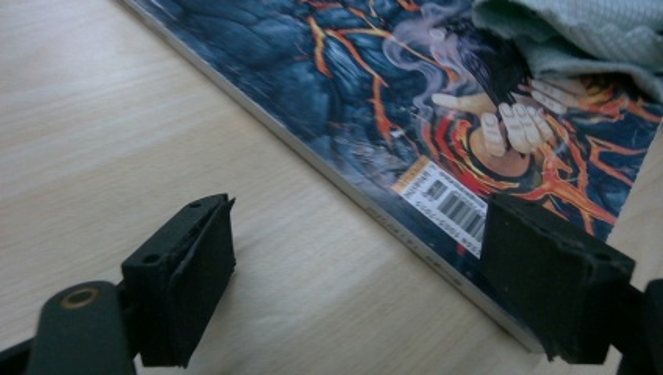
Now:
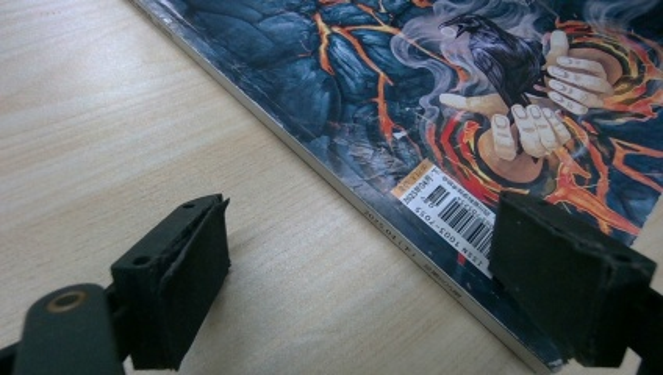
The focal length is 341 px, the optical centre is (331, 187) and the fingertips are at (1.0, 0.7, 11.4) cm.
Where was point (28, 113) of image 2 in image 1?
[0, 98]
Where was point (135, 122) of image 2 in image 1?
[108, 111]
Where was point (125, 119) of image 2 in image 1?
[98, 108]
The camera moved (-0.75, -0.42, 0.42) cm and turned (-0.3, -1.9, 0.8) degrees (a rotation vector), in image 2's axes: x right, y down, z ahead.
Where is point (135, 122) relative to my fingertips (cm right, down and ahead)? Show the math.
In image 1: (108, 111)
Lens distortion: small, but the shift is too small to rely on once the turn is undone
Depth ≈ 12.5 cm
Right of the camera = (x − centre x) × depth / focal length = (135 − 331) × 12.5 / 341 = -7.2 cm
Down from the camera = (y − centre y) × depth / focal length = (122 − 187) × 12.5 / 341 = -2.4 cm
From the fingertips = (right, down, depth) − fingertips = (-7.2, -2.4, 12.5) − (1.0, 0.7, 11.4) = (-8.2, -3.1, 1.1) cm
Would the fingertips close on that exact spot? no
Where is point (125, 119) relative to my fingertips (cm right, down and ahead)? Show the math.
In image 1: (98, 108)
Lens distortion: small, but the shift is too small to rely on once the turn is undone
Depth ≈ 12.5 cm
Right of the camera = (x − centre x) × depth / focal length = (125 − 331) × 12.5 / 341 = -7.6 cm
Down from the camera = (y − centre y) × depth / focal length = (119 − 187) × 12.5 / 341 = -2.5 cm
From the fingertips = (right, down, depth) − fingertips = (-7.6, -2.5, 12.5) − (1.0, 0.7, 11.4) = (-8.6, -3.2, 1.1) cm
Would the fingertips close on that exact spot? no
